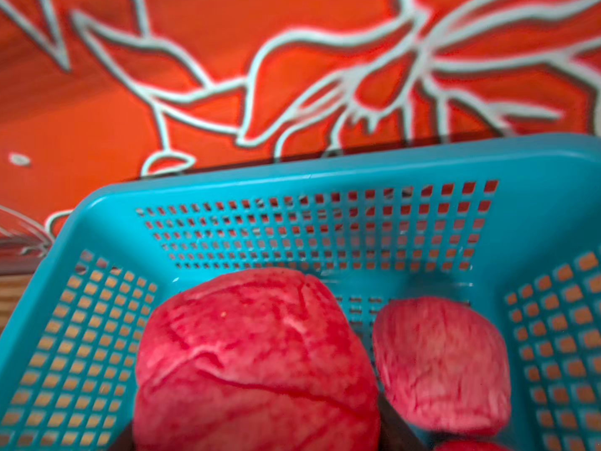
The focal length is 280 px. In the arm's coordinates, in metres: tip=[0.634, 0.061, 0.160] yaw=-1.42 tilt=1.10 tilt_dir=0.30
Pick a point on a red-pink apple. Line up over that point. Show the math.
Red-pink apple: pixel (256, 379)
Where the gripper would land: (268, 393)
Gap right in the picture ≈ 0.010 m, ignoring height (the point only appears left of the landing spot because of the viewpoint)
Gap up in the picture ≈ -0.003 m
Picture right, in the arm's axes = (cos(yaw), sin(yaw)) = (cos(-1.42), sin(-1.42)) = (0.150, -0.989)
Picture up, in the arm's axes = (-sin(yaw), cos(yaw)) = (0.989, 0.150)
Move = gap right × picture right + gap up × picture up = 0.010 × (0.150, -0.989) + (-0.003) × (0.989, 0.150) = (-0.001, -0.010) m
Goal = tip + move = (0.634, 0.061) + (-0.001, -0.010) = (0.633, 0.051) m
Distance to move = √((-0.001)² + (-0.010)²) = 0.010 m
Lined up before moving (within 0.02 m)? 0.010 < 0.02, so yes
